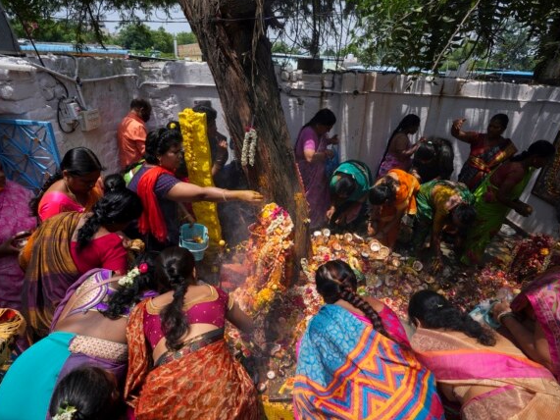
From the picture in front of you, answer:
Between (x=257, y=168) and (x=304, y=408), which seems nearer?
(x=304, y=408)

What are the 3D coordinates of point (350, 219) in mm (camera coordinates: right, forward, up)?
(1085, 4822, -143)

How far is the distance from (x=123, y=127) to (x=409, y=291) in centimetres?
470

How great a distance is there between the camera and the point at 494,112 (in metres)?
5.60

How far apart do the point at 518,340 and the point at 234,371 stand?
5.85 feet

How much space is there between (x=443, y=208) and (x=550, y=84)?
11.4 ft

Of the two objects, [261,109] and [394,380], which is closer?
[394,380]

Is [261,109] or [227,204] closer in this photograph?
[261,109]

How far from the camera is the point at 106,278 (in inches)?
84.7

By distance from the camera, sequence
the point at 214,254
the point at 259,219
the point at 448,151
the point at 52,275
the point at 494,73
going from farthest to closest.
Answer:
the point at 494,73 > the point at 448,151 > the point at 214,254 > the point at 259,219 > the point at 52,275

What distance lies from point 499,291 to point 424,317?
231 cm

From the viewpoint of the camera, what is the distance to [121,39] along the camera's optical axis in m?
36.6

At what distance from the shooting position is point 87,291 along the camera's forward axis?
2.06 m

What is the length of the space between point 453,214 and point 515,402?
8.22 feet

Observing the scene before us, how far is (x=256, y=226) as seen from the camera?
311 centimetres

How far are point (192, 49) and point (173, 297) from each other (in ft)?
123

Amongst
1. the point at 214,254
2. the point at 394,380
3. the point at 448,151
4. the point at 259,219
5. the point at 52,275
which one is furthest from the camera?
the point at 448,151

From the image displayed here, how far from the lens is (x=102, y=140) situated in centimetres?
507

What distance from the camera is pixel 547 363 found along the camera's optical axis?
1768 millimetres

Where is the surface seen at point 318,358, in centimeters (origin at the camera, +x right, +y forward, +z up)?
(25, 202, -95)

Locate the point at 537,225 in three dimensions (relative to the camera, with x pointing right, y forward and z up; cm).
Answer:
(441, 527, -26)

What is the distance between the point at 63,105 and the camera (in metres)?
4.11

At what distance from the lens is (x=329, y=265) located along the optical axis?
230 cm
